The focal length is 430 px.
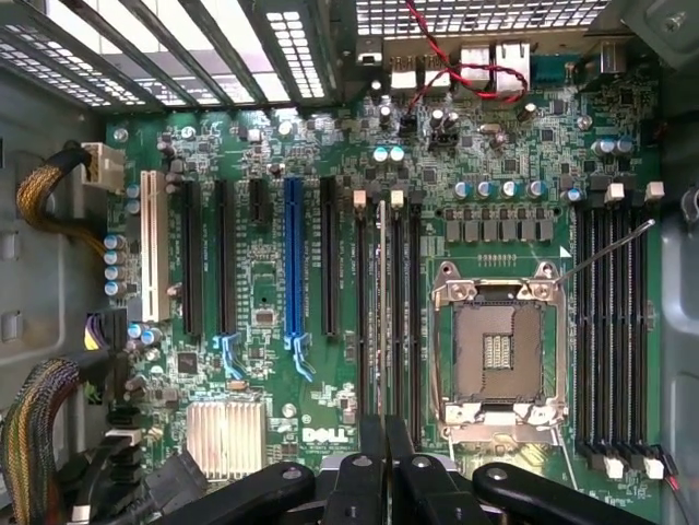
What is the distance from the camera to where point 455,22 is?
0.199 meters

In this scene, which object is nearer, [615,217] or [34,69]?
[34,69]

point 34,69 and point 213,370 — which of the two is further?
point 213,370

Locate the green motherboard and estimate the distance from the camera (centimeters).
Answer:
(262,278), 25.4 centimeters

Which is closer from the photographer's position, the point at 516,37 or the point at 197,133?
the point at 516,37

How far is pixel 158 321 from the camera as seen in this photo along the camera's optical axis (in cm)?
24.4

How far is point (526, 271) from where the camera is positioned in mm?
245

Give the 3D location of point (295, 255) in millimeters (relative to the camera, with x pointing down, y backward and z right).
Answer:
(-7, -245, -30)

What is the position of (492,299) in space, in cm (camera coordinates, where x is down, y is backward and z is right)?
(1.8, -24.5, 8.2)

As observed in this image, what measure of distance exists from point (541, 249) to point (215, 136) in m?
0.201

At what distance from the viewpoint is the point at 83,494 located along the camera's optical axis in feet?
0.720

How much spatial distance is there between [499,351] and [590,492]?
0.096 meters

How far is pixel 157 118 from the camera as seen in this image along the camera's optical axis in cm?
25.6

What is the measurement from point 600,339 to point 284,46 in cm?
22.1

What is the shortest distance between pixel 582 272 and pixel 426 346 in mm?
96

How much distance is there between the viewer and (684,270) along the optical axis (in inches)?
9.01

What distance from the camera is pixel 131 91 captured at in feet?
0.744

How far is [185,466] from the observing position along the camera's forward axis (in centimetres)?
21.0
